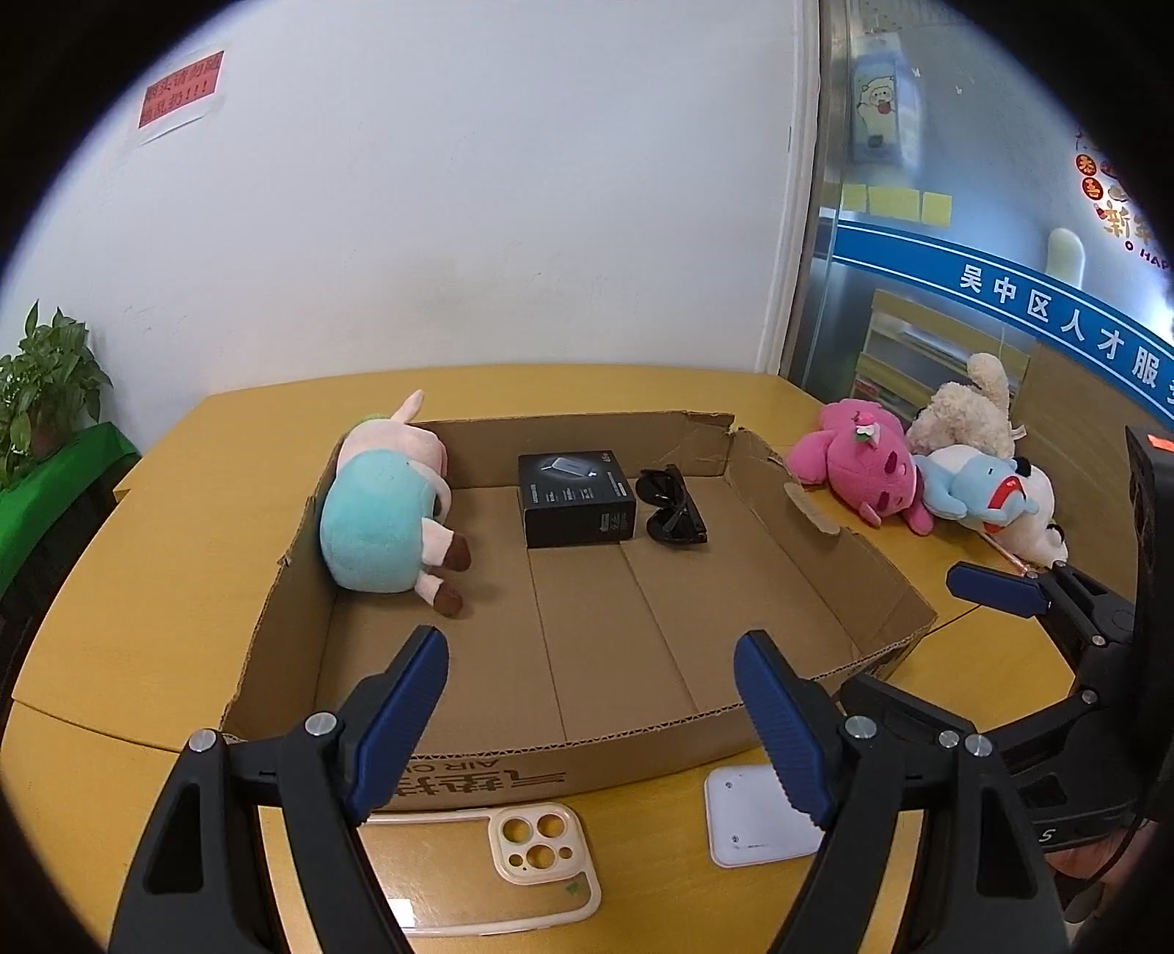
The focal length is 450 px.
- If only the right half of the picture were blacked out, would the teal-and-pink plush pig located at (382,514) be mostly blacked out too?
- no
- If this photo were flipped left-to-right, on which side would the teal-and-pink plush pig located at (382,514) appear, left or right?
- right
